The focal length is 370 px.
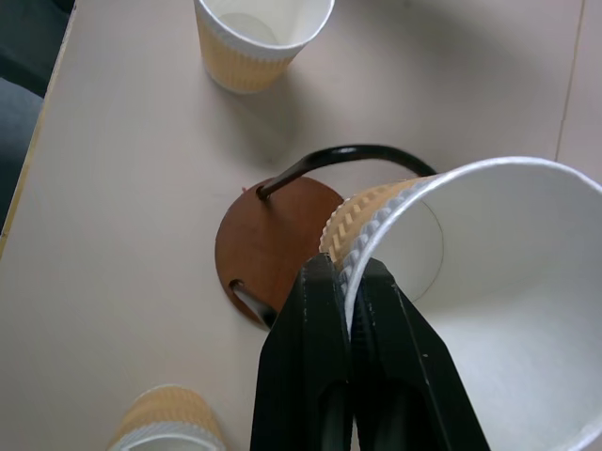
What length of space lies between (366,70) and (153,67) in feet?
0.52

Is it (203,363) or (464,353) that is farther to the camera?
(203,363)

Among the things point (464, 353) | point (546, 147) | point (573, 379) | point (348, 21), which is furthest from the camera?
point (546, 147)

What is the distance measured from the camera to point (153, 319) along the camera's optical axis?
24.1cm

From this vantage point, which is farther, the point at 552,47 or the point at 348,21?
the point at 552,47

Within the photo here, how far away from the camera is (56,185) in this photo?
22.6 centimetres

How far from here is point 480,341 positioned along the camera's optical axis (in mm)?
124

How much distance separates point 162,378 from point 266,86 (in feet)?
0.69

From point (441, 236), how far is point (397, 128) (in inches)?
7.25

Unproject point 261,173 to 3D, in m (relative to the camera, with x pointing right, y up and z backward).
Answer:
(-0.025, 0.037, -0.263)

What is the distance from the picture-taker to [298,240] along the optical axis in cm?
26.3

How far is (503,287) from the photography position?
0.12m

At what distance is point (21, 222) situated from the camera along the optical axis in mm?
219

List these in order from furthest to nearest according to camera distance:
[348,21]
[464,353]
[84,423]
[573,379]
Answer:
[348,21]
[84,423]
[464,353]
[573,379]

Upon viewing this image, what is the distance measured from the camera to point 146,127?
0.797 feet

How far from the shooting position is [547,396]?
98 millimetres

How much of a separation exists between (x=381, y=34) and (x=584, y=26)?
24.8 centimetres

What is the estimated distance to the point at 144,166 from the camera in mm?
241

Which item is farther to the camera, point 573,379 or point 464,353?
point 464,353

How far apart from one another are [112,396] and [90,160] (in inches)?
5.89

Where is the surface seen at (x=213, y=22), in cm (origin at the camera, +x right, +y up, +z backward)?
(-4.0, 9.9, -18.0)

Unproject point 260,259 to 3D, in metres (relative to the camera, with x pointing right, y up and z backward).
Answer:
(-0.024, -0.023, -0.254)

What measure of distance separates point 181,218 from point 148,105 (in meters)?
0.08
